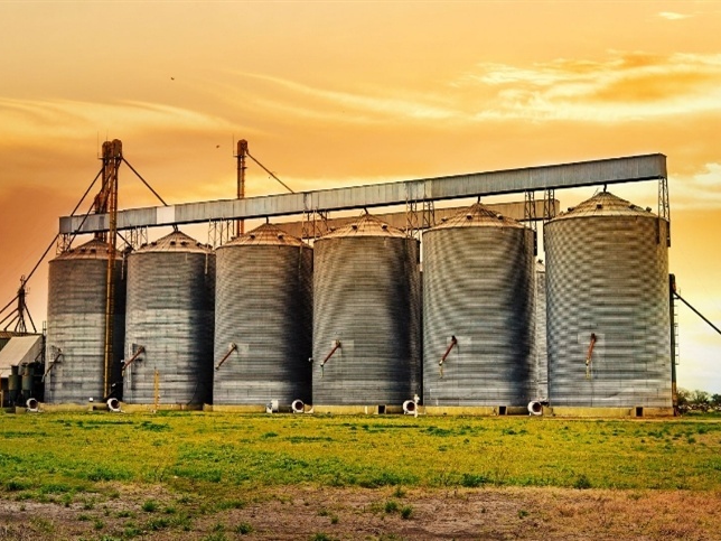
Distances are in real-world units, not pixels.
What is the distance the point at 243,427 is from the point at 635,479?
36430 mm

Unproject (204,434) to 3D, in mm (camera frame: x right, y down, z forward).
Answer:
(-9120, 9560, 58759)

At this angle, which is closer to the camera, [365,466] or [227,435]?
[365,466]

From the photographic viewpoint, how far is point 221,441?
51.7 m

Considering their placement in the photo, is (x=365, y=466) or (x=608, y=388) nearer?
(x=365, y=466)

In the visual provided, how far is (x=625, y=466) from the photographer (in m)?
38.6

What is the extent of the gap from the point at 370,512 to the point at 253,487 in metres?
6.59

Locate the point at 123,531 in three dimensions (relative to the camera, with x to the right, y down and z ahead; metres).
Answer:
(-5.80, 6.39, 24.70)

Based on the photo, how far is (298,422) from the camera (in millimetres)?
72638

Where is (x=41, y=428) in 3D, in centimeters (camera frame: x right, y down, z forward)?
(-2053, 1019, 6519)

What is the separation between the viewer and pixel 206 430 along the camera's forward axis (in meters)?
62.1

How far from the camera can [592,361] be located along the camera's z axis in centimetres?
7866

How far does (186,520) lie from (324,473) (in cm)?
1077

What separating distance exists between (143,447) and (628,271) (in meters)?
45.0

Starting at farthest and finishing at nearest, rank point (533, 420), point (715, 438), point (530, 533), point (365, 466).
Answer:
1. point (533, 420)
2. point (715, 438)
3. point (365, 466)
4. point (530, 533)

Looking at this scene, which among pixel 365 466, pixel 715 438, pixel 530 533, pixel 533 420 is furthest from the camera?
pixel 533 420

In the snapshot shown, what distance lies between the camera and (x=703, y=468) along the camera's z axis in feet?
124

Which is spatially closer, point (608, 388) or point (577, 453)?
point (577, 453)

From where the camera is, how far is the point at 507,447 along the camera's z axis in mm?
47409

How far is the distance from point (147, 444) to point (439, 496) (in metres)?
23.9

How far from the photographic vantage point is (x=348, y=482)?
33.9m

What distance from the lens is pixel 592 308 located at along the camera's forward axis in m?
79.2

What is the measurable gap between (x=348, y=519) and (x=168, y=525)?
467 cm
